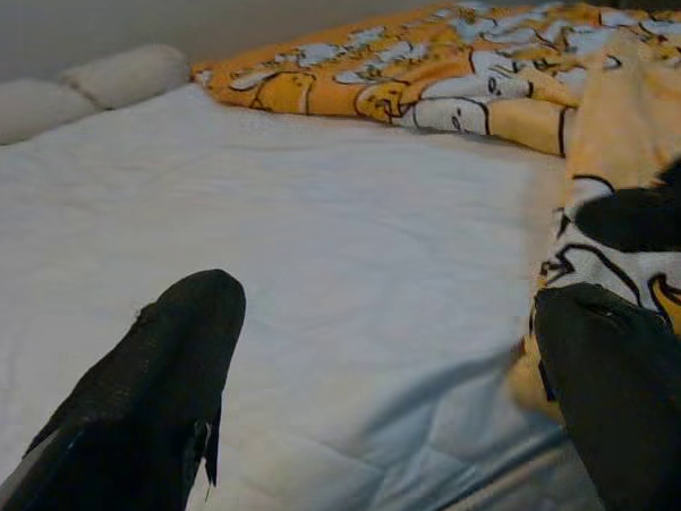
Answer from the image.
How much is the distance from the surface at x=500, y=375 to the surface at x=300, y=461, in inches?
6.0
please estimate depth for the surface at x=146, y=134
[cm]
92.2
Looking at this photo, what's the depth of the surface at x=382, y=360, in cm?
34.5
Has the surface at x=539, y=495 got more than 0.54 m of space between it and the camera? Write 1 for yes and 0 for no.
0
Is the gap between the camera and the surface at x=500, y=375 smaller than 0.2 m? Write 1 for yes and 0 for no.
0
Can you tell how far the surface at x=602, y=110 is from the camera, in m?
0.440
